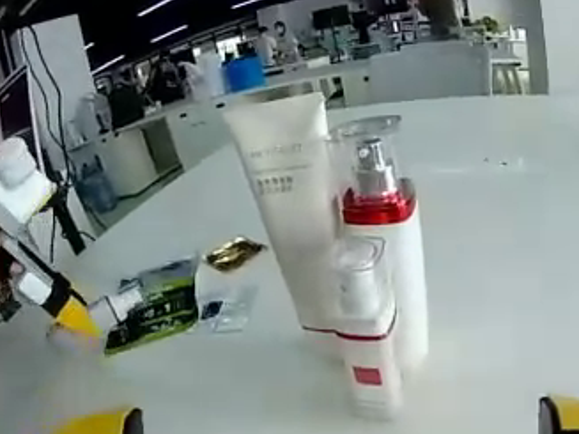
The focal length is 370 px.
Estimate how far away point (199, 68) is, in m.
2.69
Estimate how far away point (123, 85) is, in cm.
298.5
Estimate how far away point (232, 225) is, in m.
0.52
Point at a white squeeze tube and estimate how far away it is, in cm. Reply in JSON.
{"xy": [282, 133], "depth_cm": 19.3}
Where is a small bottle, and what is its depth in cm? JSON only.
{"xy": [365, 293], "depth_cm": 16.9}
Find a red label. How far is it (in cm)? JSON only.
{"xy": [365, 376], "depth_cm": 19.3}
